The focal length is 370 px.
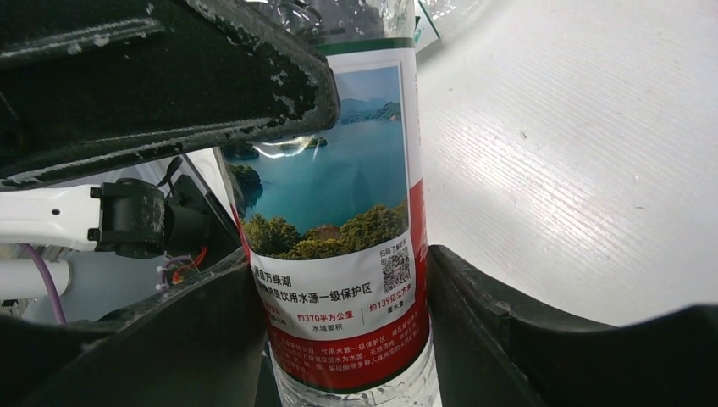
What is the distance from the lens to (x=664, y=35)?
297 mm

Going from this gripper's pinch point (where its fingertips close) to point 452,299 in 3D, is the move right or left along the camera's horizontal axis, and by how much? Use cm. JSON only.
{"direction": "right", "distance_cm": 3.0}

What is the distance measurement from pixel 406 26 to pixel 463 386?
9.2 centimetres

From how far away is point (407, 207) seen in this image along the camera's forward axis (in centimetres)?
9.9

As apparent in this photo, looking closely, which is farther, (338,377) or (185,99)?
(338,377)

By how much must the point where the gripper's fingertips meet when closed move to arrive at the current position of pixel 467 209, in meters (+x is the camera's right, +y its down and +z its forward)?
(0.110, -0.011, 0.203)

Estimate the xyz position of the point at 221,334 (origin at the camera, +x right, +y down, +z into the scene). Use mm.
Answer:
(-32, 31, 86)

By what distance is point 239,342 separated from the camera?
98mm

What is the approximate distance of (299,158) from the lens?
0.273 ft

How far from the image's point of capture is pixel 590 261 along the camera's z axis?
0.296 meters

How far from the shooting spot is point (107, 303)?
631 millimetres

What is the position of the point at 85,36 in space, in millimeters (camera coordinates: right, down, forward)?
(-52, -32, 70)

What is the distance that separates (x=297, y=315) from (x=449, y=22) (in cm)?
36.2

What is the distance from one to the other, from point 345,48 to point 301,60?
0.039 feet

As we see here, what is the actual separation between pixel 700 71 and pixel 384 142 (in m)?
0.336

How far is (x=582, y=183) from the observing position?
1.009 feet

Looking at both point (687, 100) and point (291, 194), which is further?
point (687, 100)

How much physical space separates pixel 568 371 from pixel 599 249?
296 mm

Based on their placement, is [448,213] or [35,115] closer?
[35,115]

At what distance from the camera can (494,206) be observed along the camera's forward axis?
13.42 inches

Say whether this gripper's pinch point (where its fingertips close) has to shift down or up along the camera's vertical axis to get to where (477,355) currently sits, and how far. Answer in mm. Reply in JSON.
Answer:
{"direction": "down", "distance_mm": 17}

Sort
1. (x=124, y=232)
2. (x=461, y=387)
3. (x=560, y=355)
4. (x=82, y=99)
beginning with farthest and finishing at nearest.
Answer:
(x=124, y=232)
(x=461, y=387)
(x=82, y=99)
(x=560, y=355)

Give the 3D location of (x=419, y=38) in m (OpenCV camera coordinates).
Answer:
(0.064, -0.164, 0.365)

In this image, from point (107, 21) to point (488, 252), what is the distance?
327 millimetres

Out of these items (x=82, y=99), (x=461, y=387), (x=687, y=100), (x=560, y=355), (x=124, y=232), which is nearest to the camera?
(x=560, y=355)

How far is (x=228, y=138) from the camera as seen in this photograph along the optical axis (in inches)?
3.08

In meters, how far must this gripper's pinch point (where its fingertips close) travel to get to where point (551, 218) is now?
0.239
